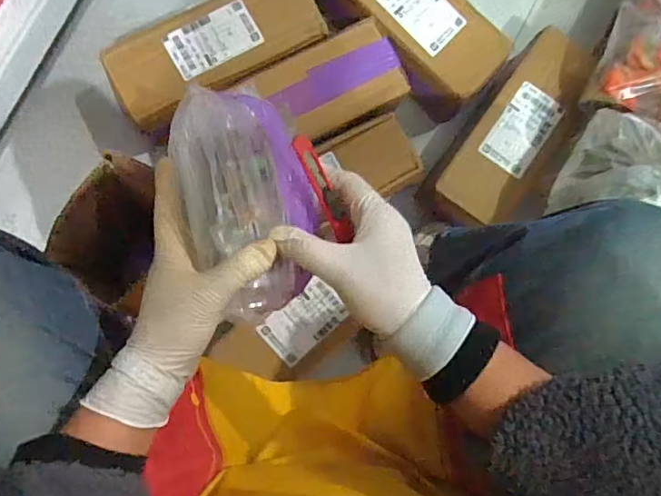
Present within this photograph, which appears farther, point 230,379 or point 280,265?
point 230,379

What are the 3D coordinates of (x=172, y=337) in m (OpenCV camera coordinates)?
(-0.105, 0.059, 0.337)

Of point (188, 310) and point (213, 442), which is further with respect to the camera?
point (213, 442)

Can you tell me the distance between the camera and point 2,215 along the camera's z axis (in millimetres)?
783

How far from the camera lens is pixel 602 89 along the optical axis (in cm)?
67.0

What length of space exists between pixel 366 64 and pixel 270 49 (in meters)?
0.139

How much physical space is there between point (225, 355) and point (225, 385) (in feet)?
0.330

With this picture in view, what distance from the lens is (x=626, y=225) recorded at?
0.380 m

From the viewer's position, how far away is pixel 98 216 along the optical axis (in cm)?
54.9

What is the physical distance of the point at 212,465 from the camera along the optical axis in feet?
1.530

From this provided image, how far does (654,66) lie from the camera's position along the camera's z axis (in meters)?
0.654

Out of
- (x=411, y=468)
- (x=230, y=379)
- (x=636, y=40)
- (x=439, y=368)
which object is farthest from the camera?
(x=636, y=40)

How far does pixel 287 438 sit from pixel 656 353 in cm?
34.4

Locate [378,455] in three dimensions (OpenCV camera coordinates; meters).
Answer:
(0.043, 0.191, 0.471)

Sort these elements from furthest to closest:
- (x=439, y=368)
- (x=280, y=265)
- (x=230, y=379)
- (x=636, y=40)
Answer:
(x=636, y=40) → (x=230, y=379) → (x=280, y=265) → (x=439, y=368)

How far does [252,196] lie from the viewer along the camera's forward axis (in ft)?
1.152

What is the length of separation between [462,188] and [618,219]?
360mm

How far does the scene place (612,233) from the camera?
38.4cm

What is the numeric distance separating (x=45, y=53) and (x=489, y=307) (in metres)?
0.652

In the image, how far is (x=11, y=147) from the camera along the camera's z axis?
0.790 metres

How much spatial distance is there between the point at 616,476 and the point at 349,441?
261mm

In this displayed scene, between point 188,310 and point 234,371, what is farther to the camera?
point 234,371

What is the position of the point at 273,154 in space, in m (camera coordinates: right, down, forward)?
(-0.039, -0.064, 0.351)
